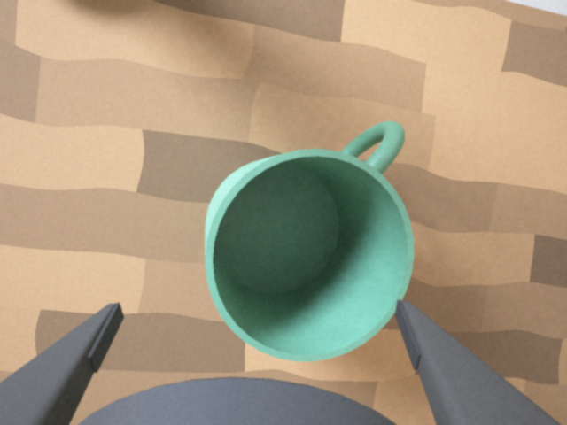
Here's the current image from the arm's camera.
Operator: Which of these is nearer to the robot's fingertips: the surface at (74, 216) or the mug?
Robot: mug
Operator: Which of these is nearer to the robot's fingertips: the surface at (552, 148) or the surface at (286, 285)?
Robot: surface at (286, 285)
